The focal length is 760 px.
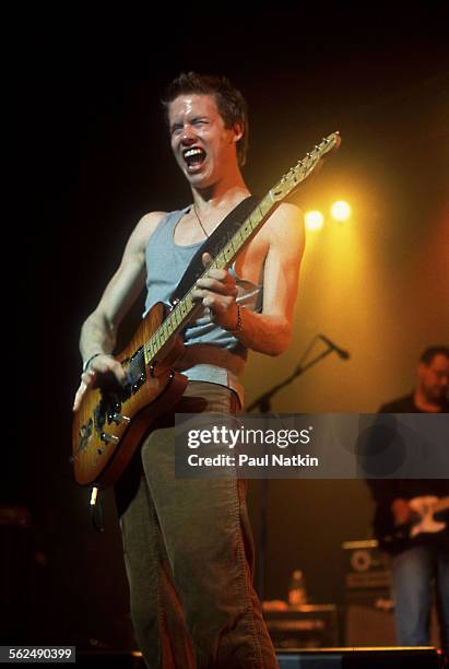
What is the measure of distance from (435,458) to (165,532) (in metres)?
1.29

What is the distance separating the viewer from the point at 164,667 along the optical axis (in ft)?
5.21

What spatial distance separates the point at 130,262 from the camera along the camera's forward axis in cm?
204

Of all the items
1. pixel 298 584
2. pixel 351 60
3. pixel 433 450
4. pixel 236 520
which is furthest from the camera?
pixel 298 584

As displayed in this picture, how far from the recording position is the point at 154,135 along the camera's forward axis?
359 centimetres

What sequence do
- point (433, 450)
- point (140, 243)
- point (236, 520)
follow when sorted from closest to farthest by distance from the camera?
point (236, 520) < point (140, 243) < point (433, 450)

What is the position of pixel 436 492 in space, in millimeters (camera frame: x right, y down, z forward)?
(826, 615, 2977)

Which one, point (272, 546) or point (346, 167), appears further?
point (272, 546)

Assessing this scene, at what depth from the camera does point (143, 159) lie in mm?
3635

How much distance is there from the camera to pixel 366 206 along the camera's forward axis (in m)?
3.57

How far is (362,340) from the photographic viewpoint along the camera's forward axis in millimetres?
3432

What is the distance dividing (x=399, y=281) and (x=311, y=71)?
99 centimetres

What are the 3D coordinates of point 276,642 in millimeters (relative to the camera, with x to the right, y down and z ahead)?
(281, 1648, 4094)

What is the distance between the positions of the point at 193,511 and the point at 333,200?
243cm

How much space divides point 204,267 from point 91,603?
6.66 feet

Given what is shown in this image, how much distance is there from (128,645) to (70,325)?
4.90 ft

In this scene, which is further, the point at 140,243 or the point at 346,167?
the point at 346,167

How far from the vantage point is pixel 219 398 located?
1.63 meters

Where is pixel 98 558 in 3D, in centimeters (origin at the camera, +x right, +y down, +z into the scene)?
(-52, 93, 318)

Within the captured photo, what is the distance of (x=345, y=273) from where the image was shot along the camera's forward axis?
3.50m

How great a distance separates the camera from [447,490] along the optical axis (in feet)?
9.71

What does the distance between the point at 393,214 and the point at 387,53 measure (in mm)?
701

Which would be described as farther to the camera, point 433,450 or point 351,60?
point 351,60
